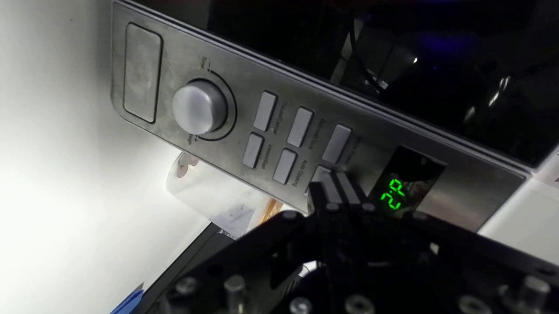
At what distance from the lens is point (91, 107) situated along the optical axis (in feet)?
0.80

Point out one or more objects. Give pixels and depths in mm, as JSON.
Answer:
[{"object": "display", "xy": [408, 177], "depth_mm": 168}, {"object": "round knob", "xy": [196, 109], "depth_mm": 191}]

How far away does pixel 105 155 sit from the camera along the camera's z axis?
0.922 ft

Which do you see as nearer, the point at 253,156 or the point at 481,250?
the point at 481,250

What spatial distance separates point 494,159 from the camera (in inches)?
5.87

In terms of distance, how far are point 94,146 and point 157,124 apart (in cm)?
7.6

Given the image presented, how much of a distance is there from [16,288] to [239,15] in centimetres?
27.5

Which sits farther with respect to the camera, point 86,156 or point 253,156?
point 86,156

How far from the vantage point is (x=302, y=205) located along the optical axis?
20.2 centimetres

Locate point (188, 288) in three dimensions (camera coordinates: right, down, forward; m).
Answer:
(-0.024, 0.035, 0.086)

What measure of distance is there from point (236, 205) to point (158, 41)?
0.29 meters

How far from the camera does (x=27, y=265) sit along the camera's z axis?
10.04 inches

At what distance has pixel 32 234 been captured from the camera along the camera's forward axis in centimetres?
24.6

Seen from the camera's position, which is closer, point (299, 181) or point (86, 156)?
point (299, 181)

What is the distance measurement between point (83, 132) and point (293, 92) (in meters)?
0.18

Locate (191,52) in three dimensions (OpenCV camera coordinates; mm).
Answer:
(-52, -63, 191)

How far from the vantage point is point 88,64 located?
22.3 cm

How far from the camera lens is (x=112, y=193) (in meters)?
0.31
